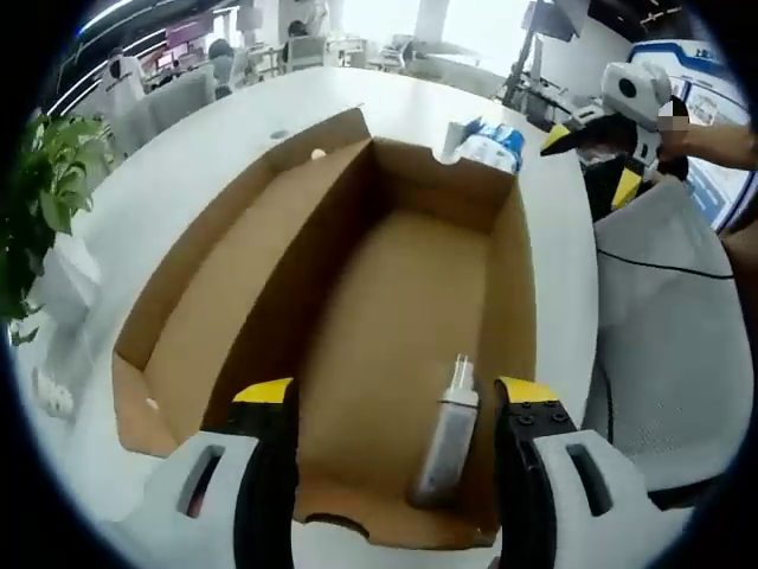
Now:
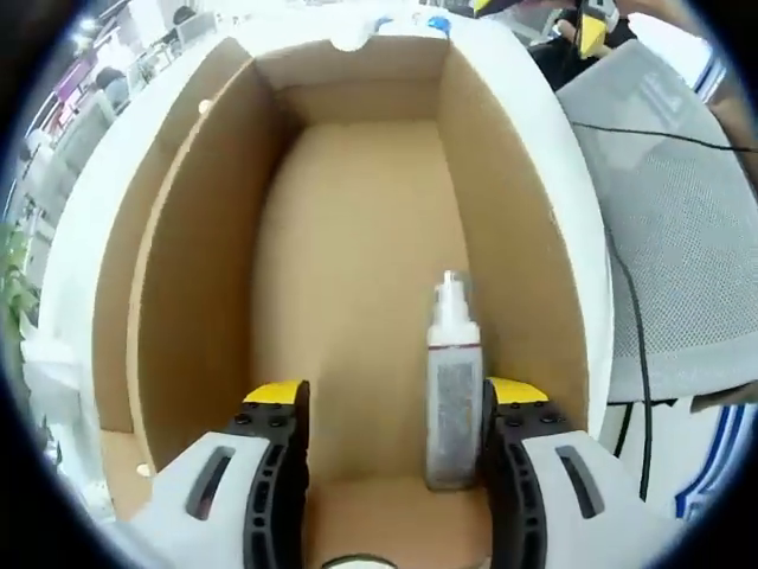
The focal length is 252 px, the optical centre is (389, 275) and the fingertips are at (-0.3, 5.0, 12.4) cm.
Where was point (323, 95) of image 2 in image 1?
[414, 188]
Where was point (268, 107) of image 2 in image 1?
[370, 182]
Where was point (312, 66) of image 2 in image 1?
[412, 164]
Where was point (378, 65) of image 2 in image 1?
[459, 182]
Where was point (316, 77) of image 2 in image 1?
[413, 173]
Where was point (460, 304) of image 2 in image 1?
[468, 377]
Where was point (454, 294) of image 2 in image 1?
[465, 370]
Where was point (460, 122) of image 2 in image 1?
[502, 247]
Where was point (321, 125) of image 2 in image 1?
[406, 210]
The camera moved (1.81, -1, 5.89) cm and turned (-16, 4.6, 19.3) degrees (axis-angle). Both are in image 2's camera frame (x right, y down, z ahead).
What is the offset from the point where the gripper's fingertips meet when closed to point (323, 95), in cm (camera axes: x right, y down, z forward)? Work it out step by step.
Match in image 1: (414, 188)
Lens distortion: too large to triangulate
Depth by eye ≈ 16.6 cm
Right of the camera ≈ -5.5 cm
Down from the camera ≈ -15.0 cm
Offset = (right, down, depth) − fingertips = (-5.5, -15.0, 16.6) − (-0.3, 5.0, 12.4) = (-5.2, -20.0, 4.2) cm
Between the fingers? no
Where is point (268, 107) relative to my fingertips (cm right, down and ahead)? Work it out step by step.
Match in image 1: (370, 182)
Lens distortion: too large to triangulate
Depth by eye ≈ 15.6 cm
Right of the camera ≈ -10.0 cm
Down from the camera ≈ -13.9 cm
Offset = (right, down, depth) − fingertips = (-10.0, -13.9, 15.6) − (-0.3, 5.0, 12.4) = (-9.7, -18.9, 3.2) cm
Between the fingers? no
